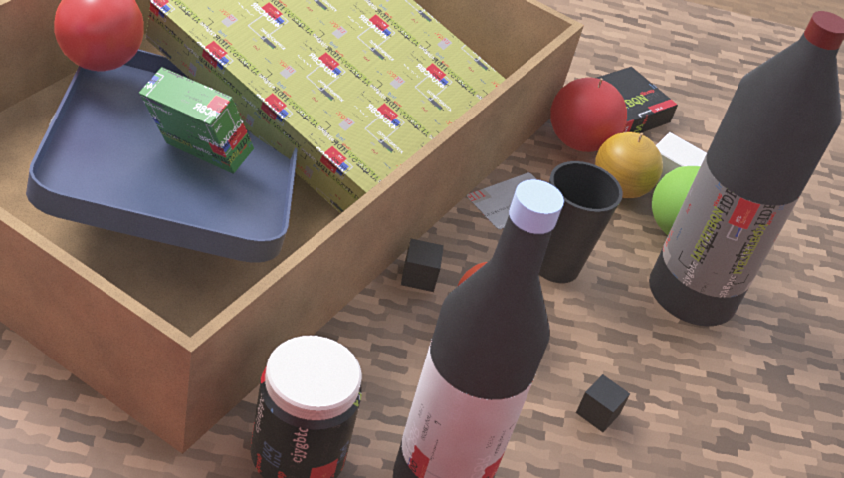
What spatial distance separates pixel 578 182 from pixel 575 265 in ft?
0.251

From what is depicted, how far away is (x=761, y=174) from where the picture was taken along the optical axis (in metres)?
0.965

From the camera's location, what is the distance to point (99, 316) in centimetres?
84.5

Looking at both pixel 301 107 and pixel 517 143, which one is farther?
pixel 517 143

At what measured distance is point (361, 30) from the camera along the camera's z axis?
3.705 ft

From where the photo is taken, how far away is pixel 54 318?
2.900 feet

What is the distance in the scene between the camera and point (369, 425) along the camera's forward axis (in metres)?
0.933

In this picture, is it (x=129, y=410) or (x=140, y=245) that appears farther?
(x=140, y=245)

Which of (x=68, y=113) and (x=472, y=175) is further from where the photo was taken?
(x=472, y=175)

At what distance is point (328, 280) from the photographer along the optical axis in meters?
0.954

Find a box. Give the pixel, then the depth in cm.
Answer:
(197, 119), 96.4 cm

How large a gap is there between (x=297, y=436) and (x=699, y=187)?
42.9 cm

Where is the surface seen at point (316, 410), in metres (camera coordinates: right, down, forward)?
(-0.073, 0.119, 0.807)

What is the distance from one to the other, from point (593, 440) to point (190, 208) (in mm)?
388

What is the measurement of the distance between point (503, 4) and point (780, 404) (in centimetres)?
50.2

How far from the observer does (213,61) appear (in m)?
1.070

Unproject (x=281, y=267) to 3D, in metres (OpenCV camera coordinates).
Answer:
(-0.106, 0.021, 0.873)

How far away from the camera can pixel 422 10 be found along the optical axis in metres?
1.164
